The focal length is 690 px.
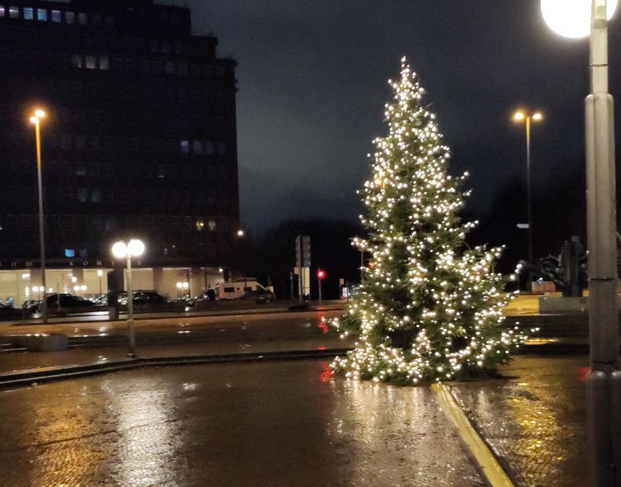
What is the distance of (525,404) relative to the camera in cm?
1146

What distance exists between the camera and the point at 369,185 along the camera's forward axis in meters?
15.3

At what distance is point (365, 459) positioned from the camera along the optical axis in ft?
27.7

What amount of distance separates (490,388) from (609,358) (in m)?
8.56

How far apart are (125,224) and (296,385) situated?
68411 millimetres

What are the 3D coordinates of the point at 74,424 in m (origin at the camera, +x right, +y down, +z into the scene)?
(-3.91, 2.99, 11.48)

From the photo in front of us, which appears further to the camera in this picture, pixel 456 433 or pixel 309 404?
pixel 309 404

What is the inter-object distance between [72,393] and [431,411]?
808 centimetres

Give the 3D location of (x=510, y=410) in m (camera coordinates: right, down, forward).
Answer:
(3.18, 2.65, 11.04)

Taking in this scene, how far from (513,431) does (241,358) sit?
39.1 feet

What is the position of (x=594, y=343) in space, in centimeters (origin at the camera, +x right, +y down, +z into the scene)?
(213, 75, 522)

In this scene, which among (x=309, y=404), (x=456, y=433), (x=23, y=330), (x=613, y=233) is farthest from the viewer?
(x=23, y=330)

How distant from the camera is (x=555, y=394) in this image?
12472mm

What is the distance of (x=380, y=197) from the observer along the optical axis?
49.6ft

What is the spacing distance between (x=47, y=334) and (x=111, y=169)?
56.9 meters

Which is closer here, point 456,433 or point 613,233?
point 613,233

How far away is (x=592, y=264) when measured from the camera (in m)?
5.28

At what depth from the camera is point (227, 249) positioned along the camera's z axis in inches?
3004

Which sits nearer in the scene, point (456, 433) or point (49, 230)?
point (456, 433)

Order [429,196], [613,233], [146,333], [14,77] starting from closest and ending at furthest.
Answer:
[613,233] < [429,196] < [146,333] < [14,77]

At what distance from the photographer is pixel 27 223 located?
7447cm

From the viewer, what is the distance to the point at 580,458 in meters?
8.03

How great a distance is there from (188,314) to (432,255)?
101 ft
